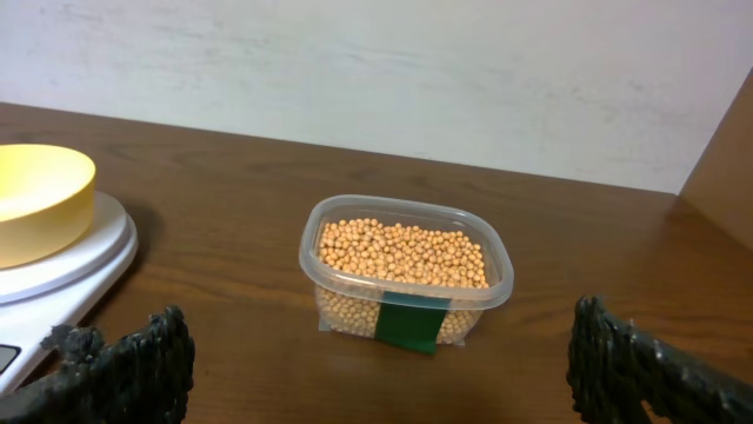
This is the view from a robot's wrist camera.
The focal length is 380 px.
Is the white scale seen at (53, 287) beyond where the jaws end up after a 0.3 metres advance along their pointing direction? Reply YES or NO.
NO
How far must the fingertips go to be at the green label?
0.191 metres
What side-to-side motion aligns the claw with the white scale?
left by 0.225 metres
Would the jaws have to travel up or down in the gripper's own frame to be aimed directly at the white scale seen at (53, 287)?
down
